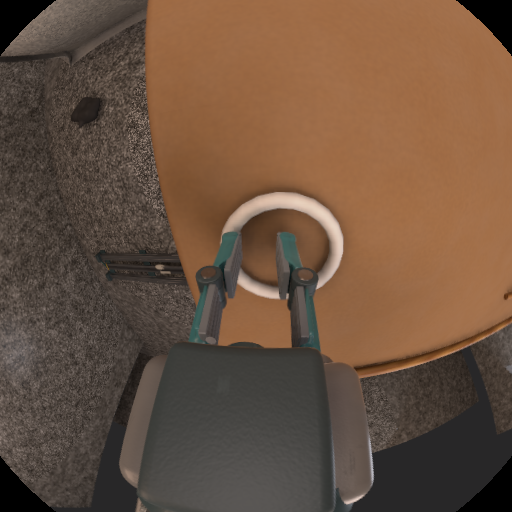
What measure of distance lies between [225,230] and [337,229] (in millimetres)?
83

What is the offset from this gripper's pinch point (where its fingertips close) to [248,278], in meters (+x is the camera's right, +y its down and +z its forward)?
(-0.008, 0.019, 0.037)

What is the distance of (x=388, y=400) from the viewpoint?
160.8cm

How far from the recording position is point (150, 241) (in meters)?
1.137

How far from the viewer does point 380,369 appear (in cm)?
28.1

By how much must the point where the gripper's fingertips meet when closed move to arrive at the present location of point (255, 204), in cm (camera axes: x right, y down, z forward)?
(-0.2, -3.6, -0.8)

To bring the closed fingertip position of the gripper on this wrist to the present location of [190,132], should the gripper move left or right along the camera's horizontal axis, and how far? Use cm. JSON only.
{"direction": "left", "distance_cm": 4.7}

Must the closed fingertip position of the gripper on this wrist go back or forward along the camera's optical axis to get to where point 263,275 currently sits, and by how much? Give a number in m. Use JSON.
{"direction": "forward", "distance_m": 0.043}

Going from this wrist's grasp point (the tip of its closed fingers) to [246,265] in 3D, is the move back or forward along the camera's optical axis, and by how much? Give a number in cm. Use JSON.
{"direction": "forward", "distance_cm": 3.8}

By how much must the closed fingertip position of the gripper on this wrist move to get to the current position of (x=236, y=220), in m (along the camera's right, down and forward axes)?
(-0.015, -0.026, 0.000)

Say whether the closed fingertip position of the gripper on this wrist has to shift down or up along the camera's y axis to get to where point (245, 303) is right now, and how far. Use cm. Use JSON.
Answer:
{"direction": "down", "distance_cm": 5.0}

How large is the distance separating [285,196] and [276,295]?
9.2cm

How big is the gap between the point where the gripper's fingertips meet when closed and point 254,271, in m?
0.043

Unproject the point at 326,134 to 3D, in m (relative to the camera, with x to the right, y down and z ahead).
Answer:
(0.046, -0.079, 0.105)

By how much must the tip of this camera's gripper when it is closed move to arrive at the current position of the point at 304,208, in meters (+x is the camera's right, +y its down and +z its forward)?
(0.031, -0.033, -0.010)

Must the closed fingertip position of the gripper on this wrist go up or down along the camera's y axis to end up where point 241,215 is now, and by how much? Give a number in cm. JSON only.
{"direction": "up", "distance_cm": 2.9}

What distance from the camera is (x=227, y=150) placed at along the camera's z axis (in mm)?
118

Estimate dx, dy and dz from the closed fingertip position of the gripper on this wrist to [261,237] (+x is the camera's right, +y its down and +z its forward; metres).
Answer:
(0.003, -0.016, 0.020)

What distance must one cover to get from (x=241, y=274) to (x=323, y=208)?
0.087 m

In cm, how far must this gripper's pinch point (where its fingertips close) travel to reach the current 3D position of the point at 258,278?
5.0
